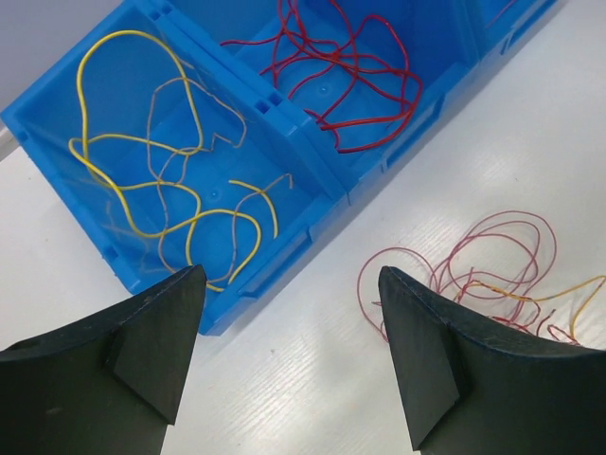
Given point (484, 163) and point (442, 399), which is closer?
point (442, 399)

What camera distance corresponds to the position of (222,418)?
30.5cm

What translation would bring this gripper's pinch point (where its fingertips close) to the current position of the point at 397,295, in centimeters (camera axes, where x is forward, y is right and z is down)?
(-2.6, 3.6, 0.5)

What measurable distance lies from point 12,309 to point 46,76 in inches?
9.16

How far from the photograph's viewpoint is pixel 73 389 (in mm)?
67

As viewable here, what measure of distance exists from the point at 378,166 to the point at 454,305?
0.673 feet

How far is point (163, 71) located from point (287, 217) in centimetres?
18.6

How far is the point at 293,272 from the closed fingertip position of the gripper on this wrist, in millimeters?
181

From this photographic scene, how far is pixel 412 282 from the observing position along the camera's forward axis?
0.121 meters

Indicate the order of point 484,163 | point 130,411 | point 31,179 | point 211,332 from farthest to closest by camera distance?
point 31,179 → point 484,163 → point 211,332 → point 130,411

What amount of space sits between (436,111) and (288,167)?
132 mm

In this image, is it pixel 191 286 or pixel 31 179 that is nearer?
pixel 191 286

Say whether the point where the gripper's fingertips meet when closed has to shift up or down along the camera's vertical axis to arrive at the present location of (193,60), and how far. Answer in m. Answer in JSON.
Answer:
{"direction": "up", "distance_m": 0.147}

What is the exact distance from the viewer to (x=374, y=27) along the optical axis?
340 millimetres

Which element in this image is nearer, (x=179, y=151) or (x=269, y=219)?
(x=269, y=219)

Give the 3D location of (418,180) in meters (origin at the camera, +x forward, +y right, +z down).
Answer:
(0.333, 0.102, -0.047)

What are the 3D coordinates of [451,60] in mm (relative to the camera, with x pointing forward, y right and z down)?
(297, 118, -139)

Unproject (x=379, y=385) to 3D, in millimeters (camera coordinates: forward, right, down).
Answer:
(291, 58, 120)

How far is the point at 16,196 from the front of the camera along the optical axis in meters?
0.410

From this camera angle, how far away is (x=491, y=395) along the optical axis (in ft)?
0.203

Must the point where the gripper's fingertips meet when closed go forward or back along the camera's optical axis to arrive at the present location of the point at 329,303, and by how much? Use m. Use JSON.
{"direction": "forward", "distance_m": 0.167}

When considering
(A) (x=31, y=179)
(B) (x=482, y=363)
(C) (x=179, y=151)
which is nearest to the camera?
(B) (x=482, y=363)

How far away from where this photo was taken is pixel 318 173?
26.2 centimetres

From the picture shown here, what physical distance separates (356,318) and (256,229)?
119 mm

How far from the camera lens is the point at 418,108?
292 millimetres

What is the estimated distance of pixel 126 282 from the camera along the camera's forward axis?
0.759ft
